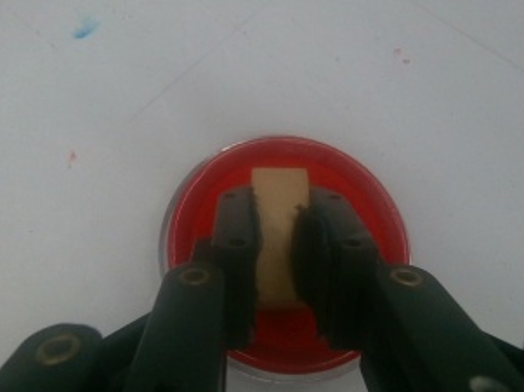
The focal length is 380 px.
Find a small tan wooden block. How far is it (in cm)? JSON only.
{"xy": [280, 184], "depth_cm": 9.8}
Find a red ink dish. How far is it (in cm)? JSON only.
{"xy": [287, 351], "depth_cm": 10.7}
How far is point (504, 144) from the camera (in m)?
0.16
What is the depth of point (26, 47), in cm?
15.4
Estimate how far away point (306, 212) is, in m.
0.09
